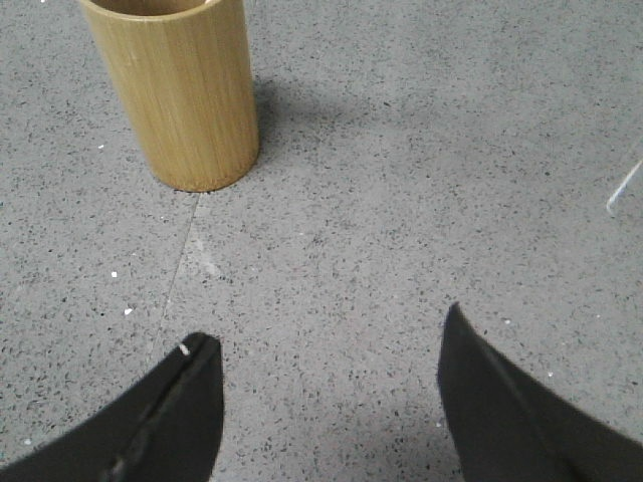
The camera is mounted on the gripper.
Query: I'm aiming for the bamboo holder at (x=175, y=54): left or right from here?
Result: To center on the bamboo holder at (x=175, y=54), the arm must translate left.
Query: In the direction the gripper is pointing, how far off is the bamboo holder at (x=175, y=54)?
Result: The axial distance from the jaws to the bamboo holder at (x=175, y=54) is 161 millimeters.
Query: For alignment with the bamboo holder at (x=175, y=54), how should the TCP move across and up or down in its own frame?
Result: To center the bamboo holder at (x=175, y=54) on the tool axis, the gripper moves 75 millimeters left and 65 millimeters up.
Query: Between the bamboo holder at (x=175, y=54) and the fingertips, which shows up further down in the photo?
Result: In the photo, the fingertips appear further down.
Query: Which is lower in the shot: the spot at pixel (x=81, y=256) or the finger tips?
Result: In the shot, the finger tips appear lower than the spot at pixel (x=81, y=256).
